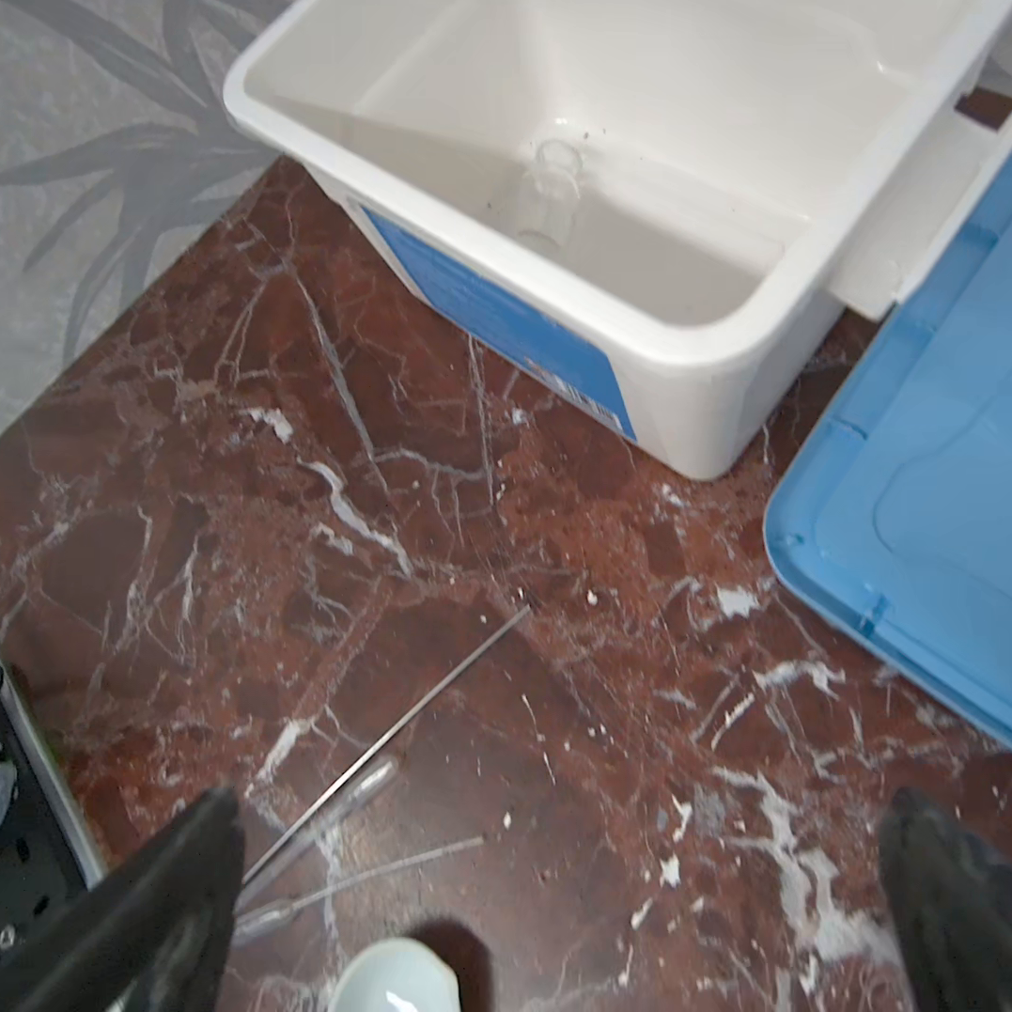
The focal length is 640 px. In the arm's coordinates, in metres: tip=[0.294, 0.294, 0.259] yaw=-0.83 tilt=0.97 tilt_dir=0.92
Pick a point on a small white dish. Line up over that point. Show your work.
Small white dish: pixel (397, 978)
Going straight down, the gripper lands at: (679, 805)
Gap right in the image ≈ -0.135 m
Gap up in the image ≈ -0.066 m
Image right, in the arm's axes = (cos(yaw), sin(yaw)) = (cos(-0.83), sin(-0.83)) = (0.675, -0.738)
Image up, in the arm's axes = (-sin(yaw), cos(yaw)) = (0.738, 0.675)
Move = gap right · image right + gap up · image up = -0.135 · (0.675, -0.738) + (-0.066) · (0.738, 0.675) = (-0.140, 0.055) m
Target = tip + move = (0.294, 0.294) + (-0.140, 0.055) = (0.154, 0.349) m
Distance to move = √((-0.140)² + 0.055²) = 0.150 m
Lined up to begin with (within 0.02 m)? 0.150 ≥ 0.02, so no
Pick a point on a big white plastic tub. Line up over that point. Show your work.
Big white plastic tub: pixel (741, 38)
Going straight down, the gripper lands at: (679, 805)
Gap right in the image ≈ 0.080 m
Gap up in the image ≈ 0.360 m
Image right, in the arm's axes = (cos(yaw), sin(yaw)) = (cos(-0.83), sin(-0.83)) = (0.675, -0.738)
Image up, in the arm's axes = (-sin(yaw), cos(yaw)) = (0.738, 0.675)
Move = gap right · image right + gap up · image up = 0.080 · (0.675, -0.738) + 0.360 · (0.738, 0.675) = (0.320, 0.184) m
Target = tip + move = (0.294, 0.294) + (0.320, 0.184) = (0.614, 0.478) m
Distance to move = √(0.320² + 0.184²) = 0.369 m
Lined up to begin with (within 0.02 m)? 0.369 ≥ 0.02, so no
